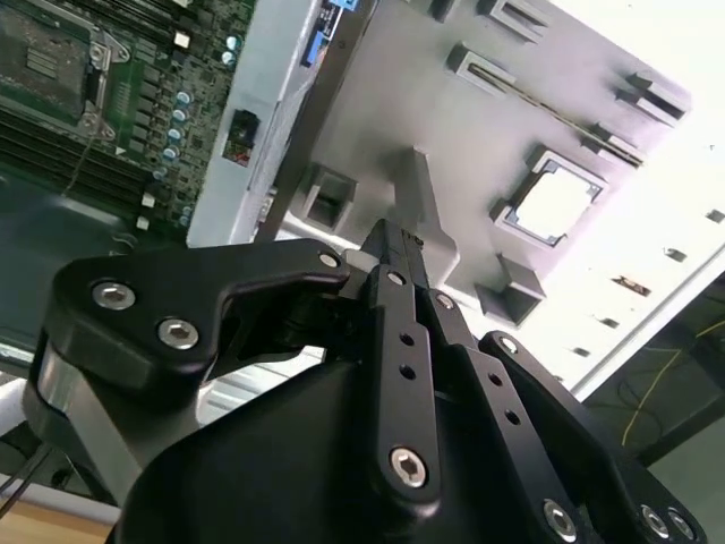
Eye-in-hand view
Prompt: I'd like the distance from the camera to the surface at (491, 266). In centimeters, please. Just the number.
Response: 37.2

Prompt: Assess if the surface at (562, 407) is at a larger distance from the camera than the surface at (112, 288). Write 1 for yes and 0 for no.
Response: 1

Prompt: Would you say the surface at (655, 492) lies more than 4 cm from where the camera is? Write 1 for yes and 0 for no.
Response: 1

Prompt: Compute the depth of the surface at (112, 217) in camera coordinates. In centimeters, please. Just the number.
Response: 34.6

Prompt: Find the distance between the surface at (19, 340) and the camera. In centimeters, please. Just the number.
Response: 23.0

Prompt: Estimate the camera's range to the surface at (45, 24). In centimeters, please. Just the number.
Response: 27.5

